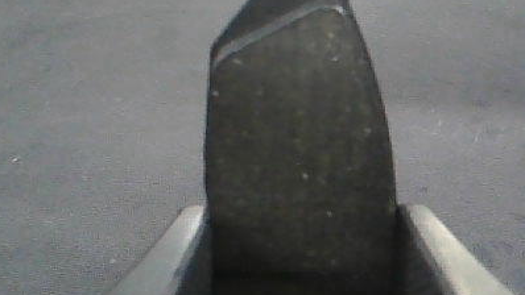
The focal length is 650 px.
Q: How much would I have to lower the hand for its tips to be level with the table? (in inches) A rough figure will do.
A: 11
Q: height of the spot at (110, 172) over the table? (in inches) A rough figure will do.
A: 0
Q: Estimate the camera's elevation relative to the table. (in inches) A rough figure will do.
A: 14
